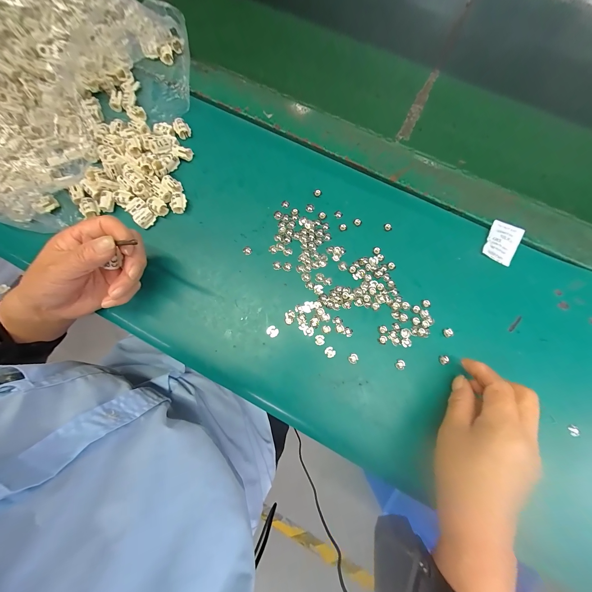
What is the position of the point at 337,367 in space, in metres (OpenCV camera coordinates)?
(0.044, 0.076, 0.267)

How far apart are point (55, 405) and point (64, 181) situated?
24.9cm

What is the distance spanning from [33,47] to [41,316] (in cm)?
35.1

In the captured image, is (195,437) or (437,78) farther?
(437,78)

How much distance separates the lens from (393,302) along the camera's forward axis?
28.2 centimetres

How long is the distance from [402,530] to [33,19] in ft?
2.273

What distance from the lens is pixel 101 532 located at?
15.7 centimetres

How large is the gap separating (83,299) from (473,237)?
435 millimetres

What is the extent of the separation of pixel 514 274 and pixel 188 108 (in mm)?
457

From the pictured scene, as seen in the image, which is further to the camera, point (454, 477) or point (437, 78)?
point (437, 78)

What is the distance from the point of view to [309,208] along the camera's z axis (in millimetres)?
310

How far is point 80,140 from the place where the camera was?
314 mm

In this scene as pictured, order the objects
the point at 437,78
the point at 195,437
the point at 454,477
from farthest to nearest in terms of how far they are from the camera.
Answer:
the point at 437,78 → the point at 195,437 → the point at 454,477

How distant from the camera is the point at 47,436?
0.611ft

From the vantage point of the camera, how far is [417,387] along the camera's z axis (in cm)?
26.1

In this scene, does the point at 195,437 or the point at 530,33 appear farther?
the point at 530,33

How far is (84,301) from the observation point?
0.258 meters

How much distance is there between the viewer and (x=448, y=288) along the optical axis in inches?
11.36

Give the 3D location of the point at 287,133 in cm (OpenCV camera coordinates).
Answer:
(-1.1, -21.1, 32.6)

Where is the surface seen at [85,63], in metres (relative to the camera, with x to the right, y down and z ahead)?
(-0.280, -0.308, 0.335)

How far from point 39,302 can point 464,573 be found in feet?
1.307

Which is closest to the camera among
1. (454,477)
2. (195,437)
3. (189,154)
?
(454,477)

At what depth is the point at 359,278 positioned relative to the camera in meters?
0.289
